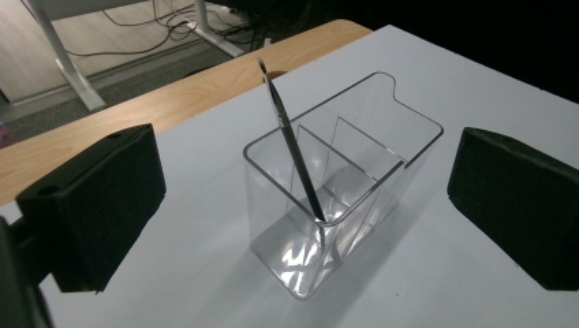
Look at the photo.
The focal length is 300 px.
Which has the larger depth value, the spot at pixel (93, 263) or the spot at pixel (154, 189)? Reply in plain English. Measured from the camera, the farther of the spot at pixel (93, 263) and the spot at pixel (154, 189) is the spot at pixel (154, 189).
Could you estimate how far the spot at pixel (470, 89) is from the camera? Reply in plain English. Along the camera's viewing axis, the spot at pixel (470, 89) is 39.9 cm out.
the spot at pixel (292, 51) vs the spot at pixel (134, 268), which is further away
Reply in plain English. Of the spot at pixel (292, 51) and the spot at pixel (134, 268), the one with the larger depth is the spot at pixel (292, 51).
